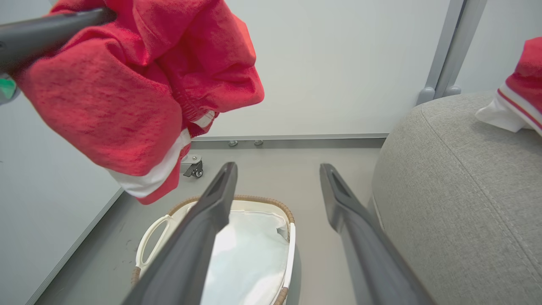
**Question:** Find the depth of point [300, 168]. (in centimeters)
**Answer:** 72.1 centimeters.

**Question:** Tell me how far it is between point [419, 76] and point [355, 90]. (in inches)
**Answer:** 6.7 inches.

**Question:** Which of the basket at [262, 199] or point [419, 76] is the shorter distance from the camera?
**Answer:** The basket at [262, 199].

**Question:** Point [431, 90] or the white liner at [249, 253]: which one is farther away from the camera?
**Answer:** Point [431, 90].

